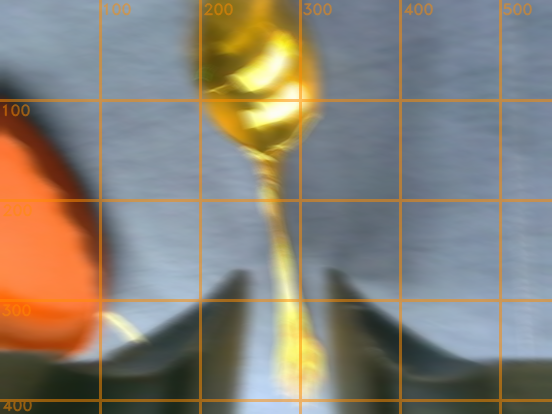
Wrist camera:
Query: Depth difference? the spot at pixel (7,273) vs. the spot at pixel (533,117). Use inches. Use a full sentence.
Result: Measured from the camera, the spot at pixel (7,273) sits behind the spot at pixel (533,117) by 5.1 inches.
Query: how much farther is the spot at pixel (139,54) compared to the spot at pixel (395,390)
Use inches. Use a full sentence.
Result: Relative to the spot at pixel (395,390), the spot at pixel (139,54) is further back by 2.8 inches.
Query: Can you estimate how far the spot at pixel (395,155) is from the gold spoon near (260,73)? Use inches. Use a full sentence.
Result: The estimated distance from the spot at pixel (395,155) to the gold spoon near (260,73) is 1.8 inches.
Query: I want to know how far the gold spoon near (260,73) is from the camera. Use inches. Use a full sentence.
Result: The z-distance from the camera to the gold spoon near (260,73) is 4.4 inches.
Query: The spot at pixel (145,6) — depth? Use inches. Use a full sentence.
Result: By my estimate, the spot at pixel (145,6) is 4.8 inches from the camera.
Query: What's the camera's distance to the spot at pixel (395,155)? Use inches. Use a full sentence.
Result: The spot at pixel (395,155) has a depth from the camera of 4.7 inches.
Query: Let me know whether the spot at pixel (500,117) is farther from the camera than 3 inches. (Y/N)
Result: Y
